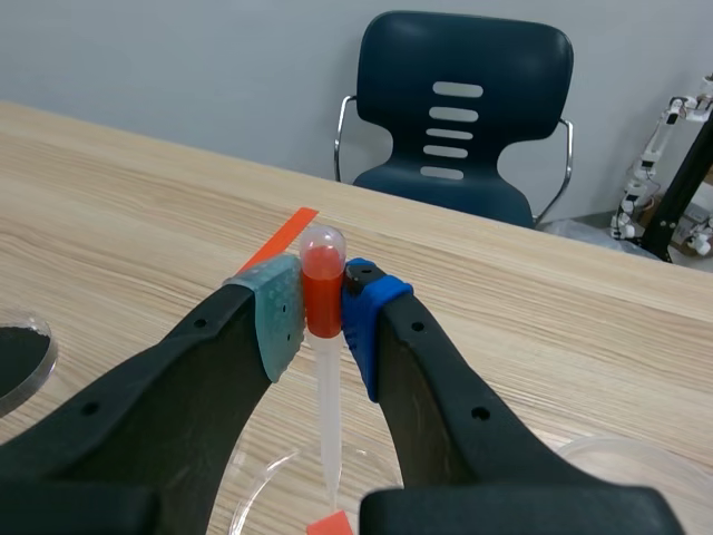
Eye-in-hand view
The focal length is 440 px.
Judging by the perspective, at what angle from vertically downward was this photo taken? 49 deg
